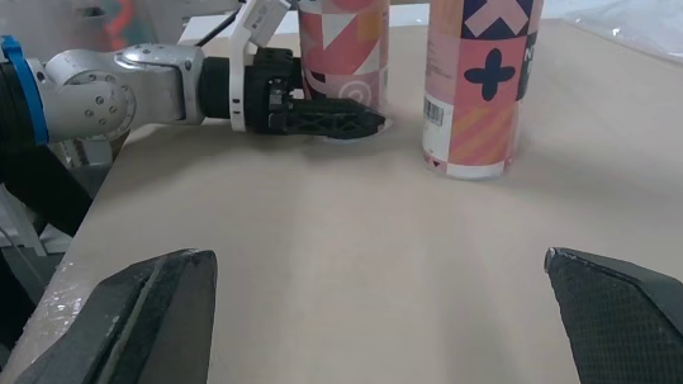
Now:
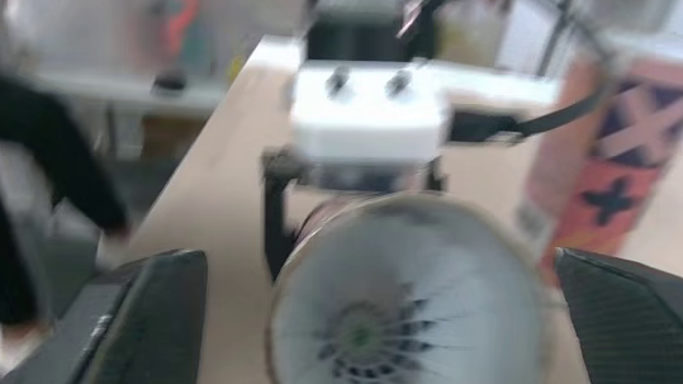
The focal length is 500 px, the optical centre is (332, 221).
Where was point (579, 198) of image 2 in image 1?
[464, 79]
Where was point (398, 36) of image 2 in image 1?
moved
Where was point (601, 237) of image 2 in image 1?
[492, 110]
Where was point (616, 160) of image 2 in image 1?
[483, 37]
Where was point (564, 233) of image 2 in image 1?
[461, 115]
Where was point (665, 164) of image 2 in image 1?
[529, 31]
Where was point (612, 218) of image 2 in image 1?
[496, 90]
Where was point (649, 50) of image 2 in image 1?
out of view
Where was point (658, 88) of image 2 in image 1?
out of view
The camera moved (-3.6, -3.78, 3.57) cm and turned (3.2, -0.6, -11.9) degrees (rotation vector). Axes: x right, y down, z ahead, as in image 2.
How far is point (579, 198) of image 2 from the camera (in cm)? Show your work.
In image 1: (464, 79)
Lens distortion: small
With the camera's turn undone = (464, 79) rotated by (-3.2, 0.6, 11.9) degrees = (491, 138)
Shift in x = 491 - 579 = -88 px
Pixels from centre = 491 - 332 = 159 px
Depth = (focal length * move right - pixels from centre * move ahead) / shift = (500 * (-3.6) - 159 * 3.57) / (-88) = (-1800 - 567.63) / (-88) = -2367.63 / (-88) = 26.9 cm
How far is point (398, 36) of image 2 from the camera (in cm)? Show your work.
In image 1: it moved, so can't triangulate
Estimated depth: about 22.0 cm
